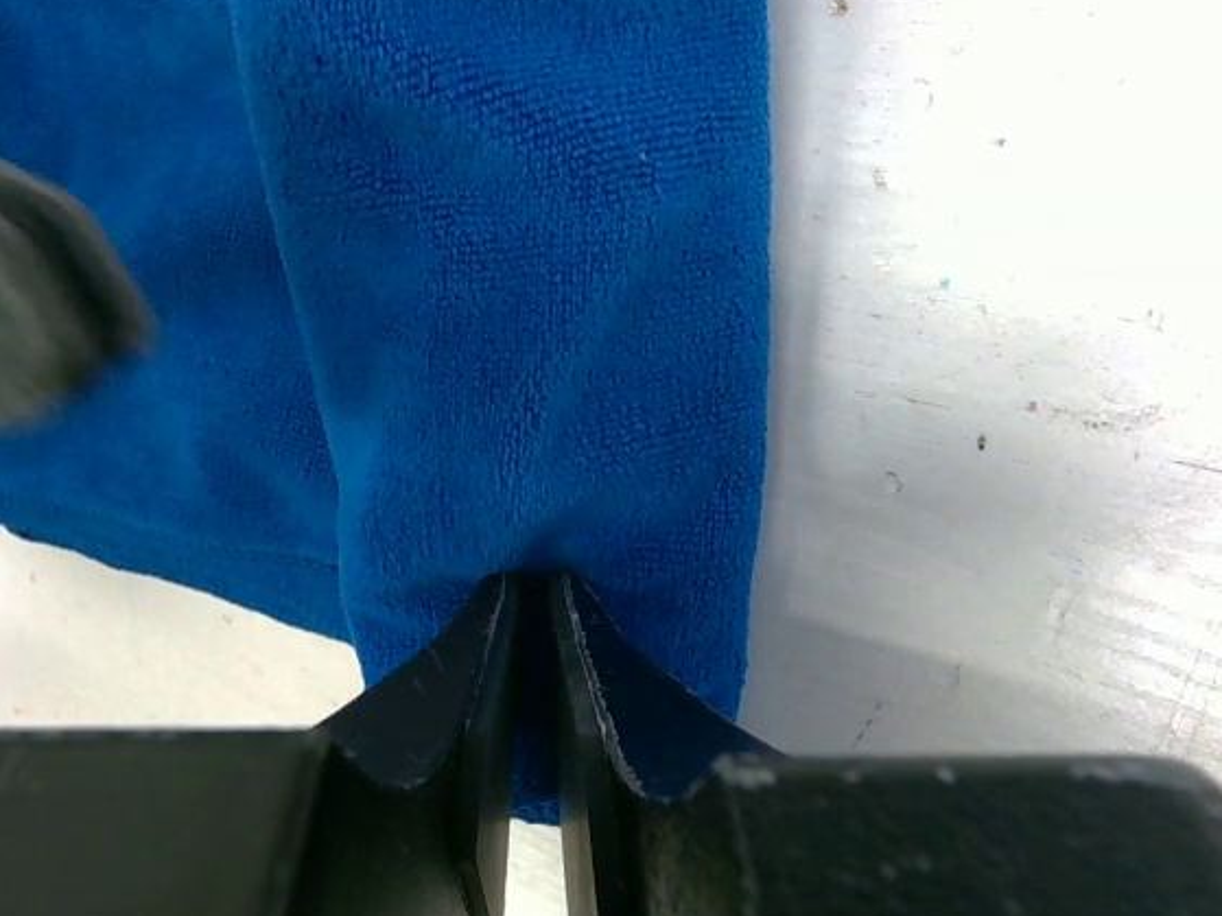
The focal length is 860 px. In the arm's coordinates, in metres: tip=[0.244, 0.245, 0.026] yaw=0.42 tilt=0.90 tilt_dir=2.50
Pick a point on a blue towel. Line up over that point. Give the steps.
Blue towel: at (431, 202)
Going straight down, the gripper lands at: (587, 569)
Offset right in the image: about -0.003 m
Offset up in the image: about 0.063 m
Image right, in the arm's axes = (cos(yaw), sin(yaw)) = (cos(0.42), sin(0.42)) = (0.913, 0.408)
Image up, in the arm's axes = (-sin(yaw), cos(yaw)) = (-0.408, 0.913)
Move = offset right * image right + offset up * image up = -0.003 * (0.913, 0.408) + 0.063 * (-0.408, 0.913) = (-0.028, 0.056) m
Goal = tip + move = (0.244, 0.245) + (-0.028, 0.056) = (0.216, 0.301) m
Distance to move = sqrt((-0.028)^2 + 0.056^2) = 0.063 m
Lined up to begin with (within 0.02 m)? 0.063 >= 0.02, so no
